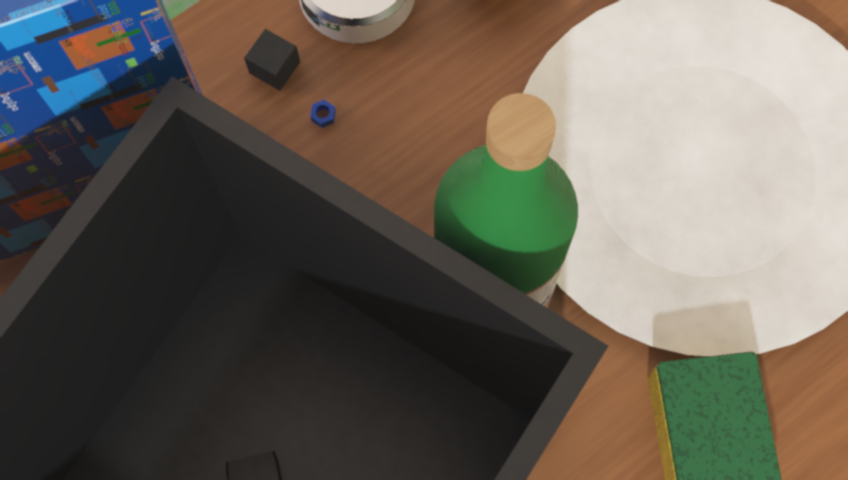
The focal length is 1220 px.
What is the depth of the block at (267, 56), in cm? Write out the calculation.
True size ≈ 3.3 cm
Endpoints: (251, 47), (293, 71)
Size in the image = √((293 - 251)² + (71 - 47)²) = 48 px
Depth = focal length × true size / size in the image = 1220 × 3.3 / 48 = 83.9 cm
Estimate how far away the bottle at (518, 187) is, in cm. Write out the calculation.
True size ≈ 6.8 cm
Endpoints: (464, 154), (576, 223)
Size in the image = √((576 - 464)² + (223 - 154)²) = 132 px
Depth = focal length × true size / size in the image = 1220 × 6.8 / 132 = 62.8 cm
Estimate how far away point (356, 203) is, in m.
0.608
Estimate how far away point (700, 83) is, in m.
0.861
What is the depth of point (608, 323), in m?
0.799
